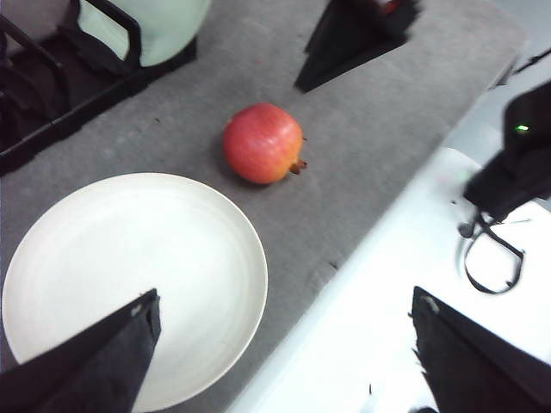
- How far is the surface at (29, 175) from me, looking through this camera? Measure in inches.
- Approx. 15 inches.
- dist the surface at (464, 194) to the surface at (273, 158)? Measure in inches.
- Approx. 10 inches.
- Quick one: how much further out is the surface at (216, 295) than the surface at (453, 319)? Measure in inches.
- Approx. 10 inches.
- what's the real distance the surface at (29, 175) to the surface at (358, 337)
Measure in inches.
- Approx. 14 inches.
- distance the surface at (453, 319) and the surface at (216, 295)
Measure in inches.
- Approx. 11 inches.
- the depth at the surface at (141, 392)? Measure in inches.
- Approx. 11 inches.
